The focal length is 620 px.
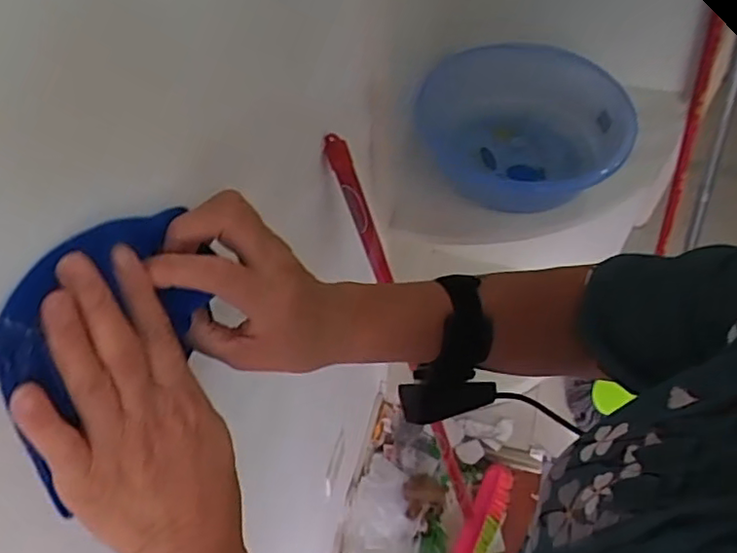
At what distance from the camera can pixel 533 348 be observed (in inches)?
18.01

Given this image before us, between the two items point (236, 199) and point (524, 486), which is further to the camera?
point (524, 486)

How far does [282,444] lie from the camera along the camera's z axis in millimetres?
1376

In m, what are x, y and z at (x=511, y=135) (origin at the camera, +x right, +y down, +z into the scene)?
(0.249, -0.245, 1.081)

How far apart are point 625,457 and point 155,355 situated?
238 millimetres

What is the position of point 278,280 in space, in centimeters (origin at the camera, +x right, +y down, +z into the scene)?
(-5.2, 0.3, 35.8)

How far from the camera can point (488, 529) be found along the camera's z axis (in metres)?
1.376

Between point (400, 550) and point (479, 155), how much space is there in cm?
85.3

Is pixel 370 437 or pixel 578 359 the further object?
pixel 370 437

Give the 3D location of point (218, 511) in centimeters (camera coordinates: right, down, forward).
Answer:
(-7.9, 12.3, 32.5)

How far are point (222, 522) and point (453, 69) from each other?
2.866ft

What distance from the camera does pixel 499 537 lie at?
4.560 feet

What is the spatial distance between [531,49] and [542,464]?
0.939 m

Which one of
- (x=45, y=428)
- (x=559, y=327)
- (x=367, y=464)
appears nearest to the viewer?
(x=45, y=428)

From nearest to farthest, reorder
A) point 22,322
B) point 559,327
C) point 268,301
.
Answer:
point 22,322 < point 268,301 < point 559,327

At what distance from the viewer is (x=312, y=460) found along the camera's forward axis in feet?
4.565

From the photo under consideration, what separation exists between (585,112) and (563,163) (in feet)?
0.406

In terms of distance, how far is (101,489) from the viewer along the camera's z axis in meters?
0.309

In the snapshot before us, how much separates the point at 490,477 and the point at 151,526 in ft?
3.830

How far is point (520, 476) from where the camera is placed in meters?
1.459

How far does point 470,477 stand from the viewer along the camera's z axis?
1442mm

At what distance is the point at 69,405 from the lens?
0.285m

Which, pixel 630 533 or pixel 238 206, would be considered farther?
pixel 238 206
